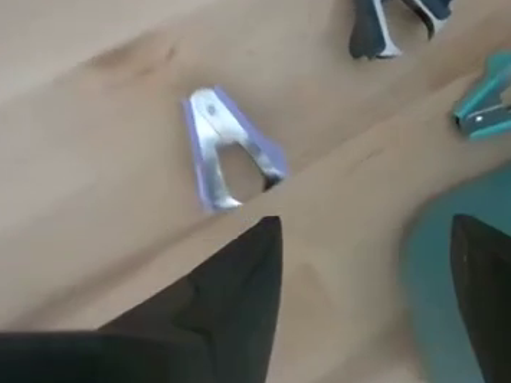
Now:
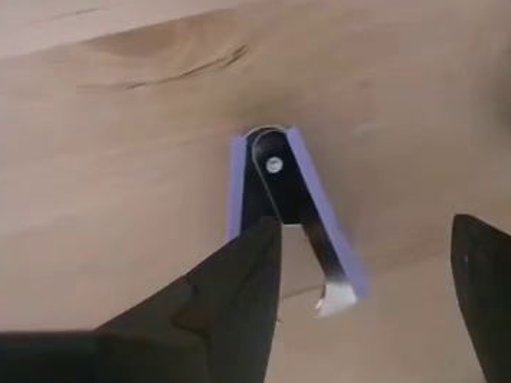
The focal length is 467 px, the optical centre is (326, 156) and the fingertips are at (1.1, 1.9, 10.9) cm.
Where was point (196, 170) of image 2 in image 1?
[167, 127]
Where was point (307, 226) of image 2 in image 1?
[241, 143]
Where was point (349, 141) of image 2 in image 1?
[252, 88]
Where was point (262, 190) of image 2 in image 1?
[208, 126]
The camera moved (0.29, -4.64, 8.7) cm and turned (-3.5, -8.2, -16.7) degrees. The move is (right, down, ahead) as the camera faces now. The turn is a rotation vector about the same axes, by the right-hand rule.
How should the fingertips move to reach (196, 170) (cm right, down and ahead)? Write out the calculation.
In image 1: (167, 127)
Lens distortion: small
Corrected for the turn = (167, 127) rotated by (3.5, 8.2, 16.7) degrees = (255, 66)
Parallax in y = 66 − 170 = -104 px
Pixels from centre = 66 − 156 = -90 px
Depth = (focal length × move down − pixels from centre × move ahead) ÷ parallax = (467 × (-4.64) − (-90) × 8.7) ÷ (-104) = (-2166.88 − (-783)) ÷ (-104) = -1383.88 ÷ (-104) = 13.3 cm
Right of the camera = (x − centre x) × depth ÷ focal length = (196 − 326) × 13.3 ÷ 467 = -3.7 cm
Down from the camera = (y − centre y) × depth ÷ focal length = (170 − 156) × 13.3 ÷ 467 = 0.4 cm
From the fingertips = (right, down, depth) − fingertips = (-3.7, 0.4, 13.3) − (1.1, 1.9, 10.9) = (-4.8, -1.5, 2.4) cm
Between the fingers? no
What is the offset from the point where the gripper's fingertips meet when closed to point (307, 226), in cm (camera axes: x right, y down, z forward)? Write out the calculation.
In image 1: (241, 143)
Lens distortion: small
Corrected for the turn = (241, 143) rotated by (3.5, 8.2, 16.7) degrees = (319, 101)
Parallax in y = 101 − 226 = -125 px
Pixels from centre = 101 − 156 = -55 px
Depth = (focal length × move down − pixels from centre × move ahead) ÷ parallax = (467 × (-4.64) − (-55) × 8.7) ÷ (-125) = (-2166.88 − (-478.5)) ÷ (-125) = -1688.38 ÷ (-125) = 13.5 cm
Right of the camera = (x − centre x) × depth ÷ focal length = (307 − 326) × 13.5 ÷ 467 = -0.5 cm
Down from the camera = (y − centre y) × depth ÷ focal length = (226 − 156) × 13.5 ÷ 467 = 2.0 cm
From the fingertips = (right, down, depth) − fingertips = (-0.5, 2.0, 13.5) − (1.1, 1.9, 10.9) = (-1.6, 0.1, 2.6) cm
Between the fingers? no
